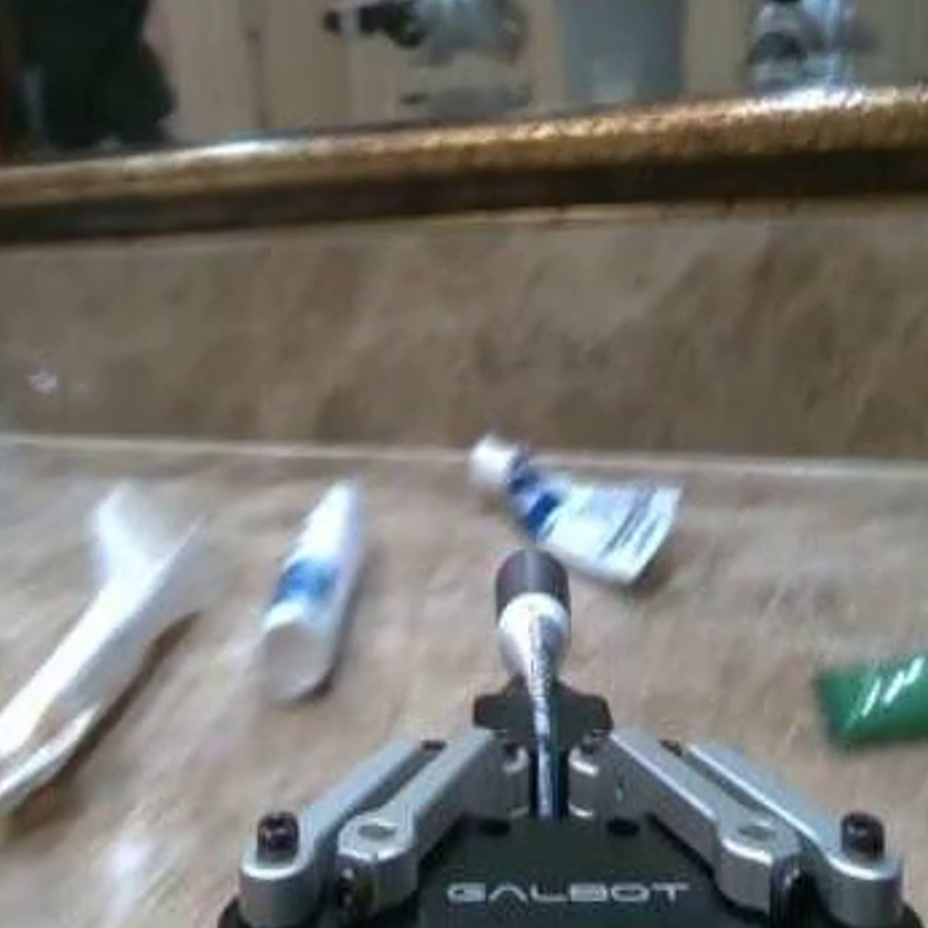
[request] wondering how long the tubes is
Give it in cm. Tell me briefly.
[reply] Judging from the image, the tubes is about 12.9 cm long.
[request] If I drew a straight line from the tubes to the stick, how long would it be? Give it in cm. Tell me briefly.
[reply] The straight-line distance between the tubes and the stick is 10.1 cm.
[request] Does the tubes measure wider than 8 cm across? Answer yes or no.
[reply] no
